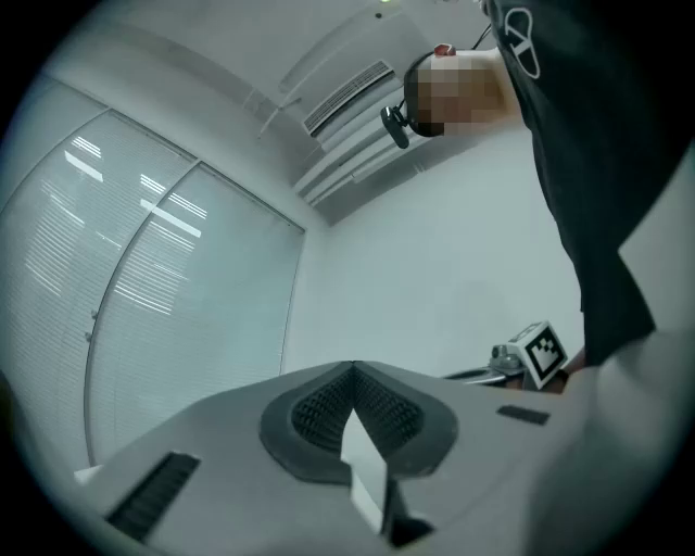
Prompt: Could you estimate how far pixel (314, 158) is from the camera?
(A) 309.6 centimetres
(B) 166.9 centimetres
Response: (B)

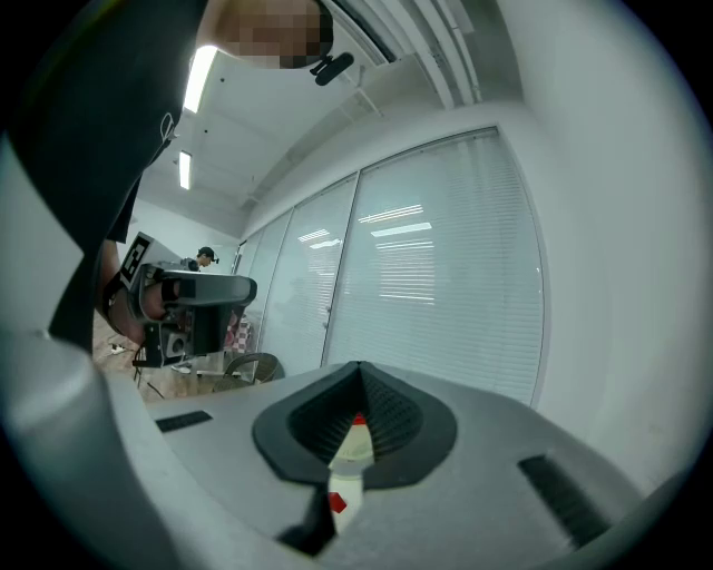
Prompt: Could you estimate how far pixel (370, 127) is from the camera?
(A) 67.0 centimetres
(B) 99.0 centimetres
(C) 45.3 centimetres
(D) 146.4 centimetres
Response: (D)

